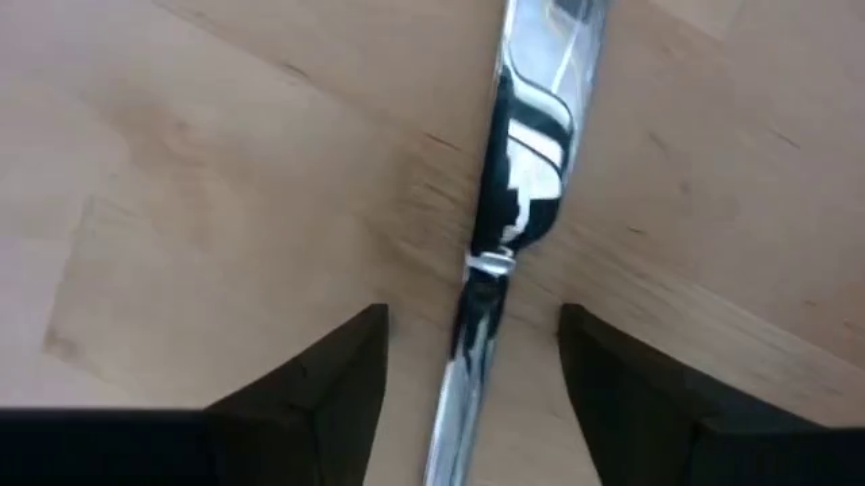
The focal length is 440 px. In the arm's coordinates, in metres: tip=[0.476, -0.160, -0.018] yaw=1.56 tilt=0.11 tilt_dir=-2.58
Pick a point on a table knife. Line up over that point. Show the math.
Table knife: at (507, 270)
Going straight down, the gripper lands at: (475, 318)
Offset right in the picture ≈ 0.005 m
Offset up in the picture ≈ 0.019 m
Picture right, in the arm's axes = (cos(yaw), sin(yaw)) = (cos(1.56), sin(1.56)) = (0.011, 1.000)
Picture up, in the arm's axes = (-sin(yaw), cos(yaw)) = (-1.000, 0.011)
Move = offset right × picture right + offset up × picture up = 0.005 × (0.011, 1.000) + 0.019 × (-1.000, 0.011) = (-0.019, 0.005) m
New position = tip + move = (0.476, -0.160) + (-0.019, 0.005) = (0.457, -0.155) m
Distance to move = √((-0.019)² + 0.005²) = 0.01965 m
Lined up to begin with (within 0.02 m)? 0.01965 < 0.02, so yes
